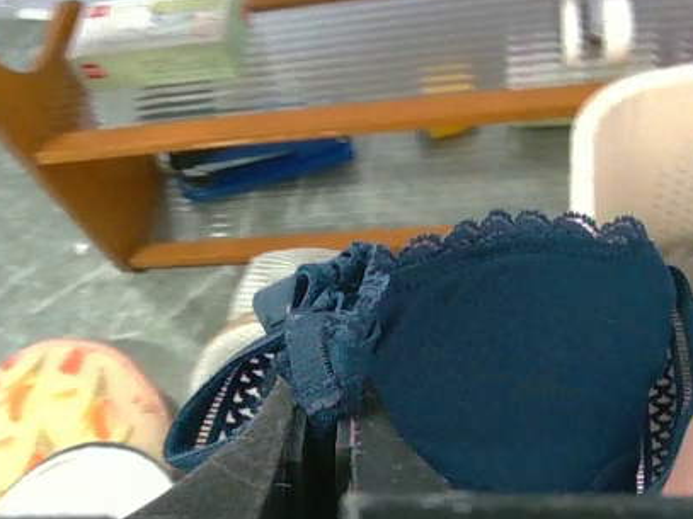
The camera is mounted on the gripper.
Between the spot at 593,485 and the spot at 126,429, the greater distance from the camera belongs to the spot at 126,429.
Relative to the spot at 140,28, the spot at 140,194 is further back by 14 cm.
Seen from the camera, the spot at 48,160 lies at a depth of 50 cm.
